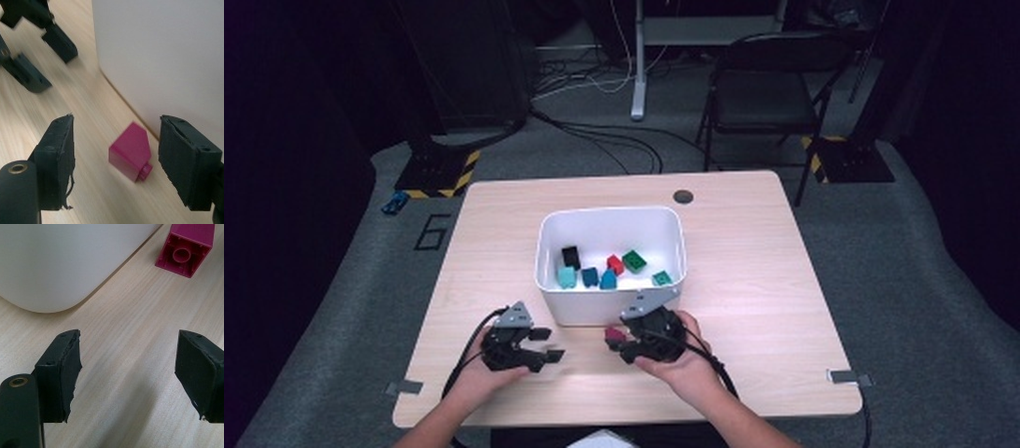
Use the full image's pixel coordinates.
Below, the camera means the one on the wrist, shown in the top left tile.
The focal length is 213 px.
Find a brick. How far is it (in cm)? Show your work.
Pixel: (130, 150)
Opposite edges: (118, 138), (152, 167)
Apparent span = sqrt((152 - 118)^2 + (167 - 138)^2) = 45 px
Actual span: about 3.3 cm
Distance from the camera = focal length * actual span / apparent span = 213 * 3.3 / 45 = 15.6 cm
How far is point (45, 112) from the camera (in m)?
0.22
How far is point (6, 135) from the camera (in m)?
0.21
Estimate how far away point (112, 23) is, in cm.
16.1
